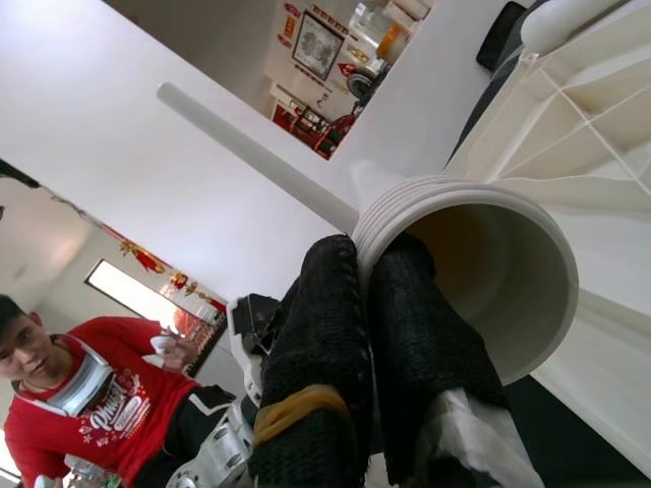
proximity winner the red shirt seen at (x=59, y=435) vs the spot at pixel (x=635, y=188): the spot at pixel (x=635, y=188)
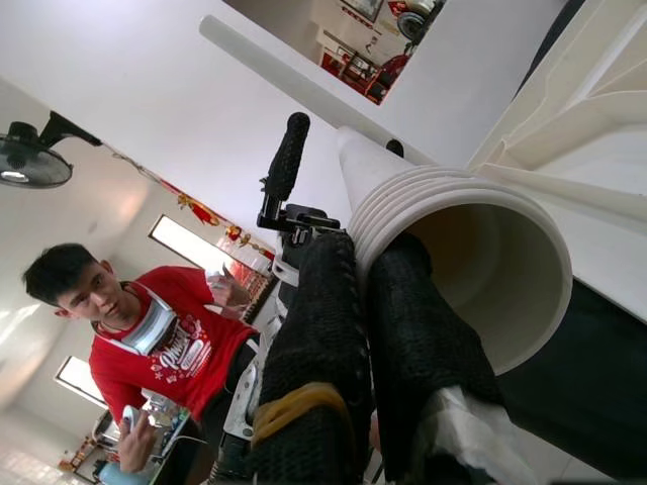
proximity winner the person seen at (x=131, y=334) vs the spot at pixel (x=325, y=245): the spot at pixel (x=325, y=245)
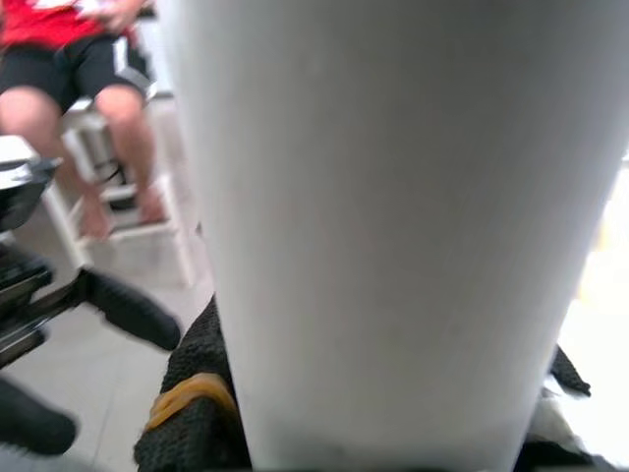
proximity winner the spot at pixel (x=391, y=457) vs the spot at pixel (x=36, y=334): the spot at pixel (x=391, y=457)
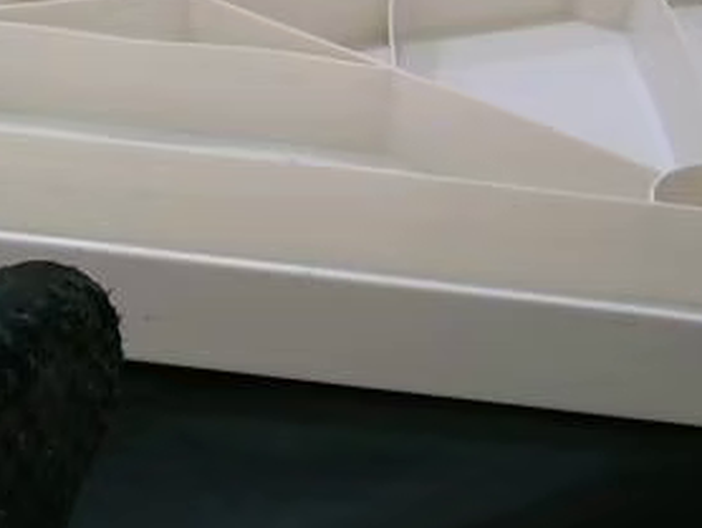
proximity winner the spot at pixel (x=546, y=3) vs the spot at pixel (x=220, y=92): the spot at pixel (x=220, y=92)
